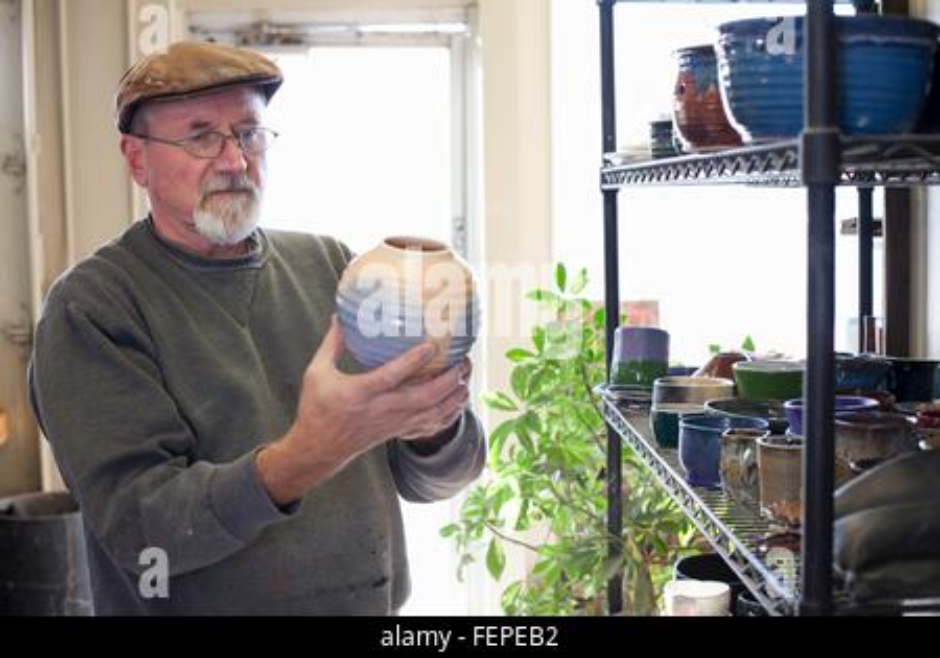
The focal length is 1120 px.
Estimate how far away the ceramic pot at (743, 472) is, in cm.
106.2
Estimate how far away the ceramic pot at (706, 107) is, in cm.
112.2
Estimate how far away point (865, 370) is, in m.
1.280
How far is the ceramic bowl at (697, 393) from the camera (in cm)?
139.4
